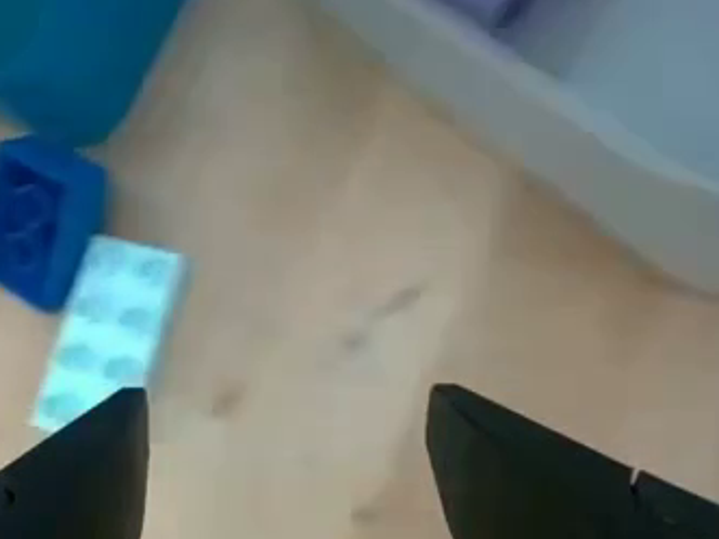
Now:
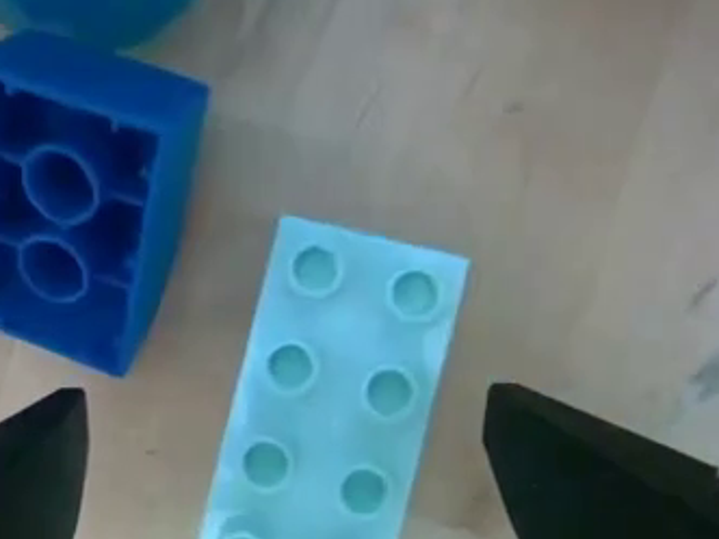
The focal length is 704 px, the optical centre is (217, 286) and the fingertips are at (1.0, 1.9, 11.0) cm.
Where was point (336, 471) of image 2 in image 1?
[102, 359]
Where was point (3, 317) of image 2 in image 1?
out of view
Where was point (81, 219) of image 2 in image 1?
[35, 226]
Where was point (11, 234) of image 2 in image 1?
[7, 232]
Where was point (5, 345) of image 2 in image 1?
out of view
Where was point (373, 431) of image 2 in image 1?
[123, 340]
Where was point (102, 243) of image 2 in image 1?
[44, 240]
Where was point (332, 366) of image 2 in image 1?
[108, 306]
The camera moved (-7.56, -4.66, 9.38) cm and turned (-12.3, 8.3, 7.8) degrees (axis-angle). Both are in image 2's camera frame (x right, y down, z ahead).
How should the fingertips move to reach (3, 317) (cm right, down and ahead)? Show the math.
Same point in image 1: out of view, so can't triangulate
Depth by eye ≈ 11.7 cm
Right of the camera = (x - centre x) × depth / focal length = (3 - 217) × 11.7 / 704 = -3.6 cm
Down from the camera = (y - centre y) × depth / focal length = (317 - 286) × 11.7 / 704 = 0.5 cm
Offset = (right, down, depth) - fingertips = (-3.6, 0.5, 11.7) - (1.0, 1.9, 11.0) = (-4.6, -1.4, 0.7) cm
Would closing now pinch that exact spot? maybe
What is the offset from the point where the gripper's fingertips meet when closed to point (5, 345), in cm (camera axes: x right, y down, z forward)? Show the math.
Same point in image 1: out of view, so can't triangulate
Depth by eye ≈ 13.3 cm
Right of the camera = (x - centre x) × depth / focal length = (5 - 217) × 13.3 / 704 = -4.0 cm
Down from the camera = (y - centre y) × depth / focal length = (345 - 286) × 13.3 / 704 = 1.1 cm
Offset = (right, down, depth) - fingertips = (-4.0, 1.1, 13.3) - (1.0, 1.9, 11.0) = (-5.0, -0.8, 2.3) cm
Would closing now pinch that exact spot? no
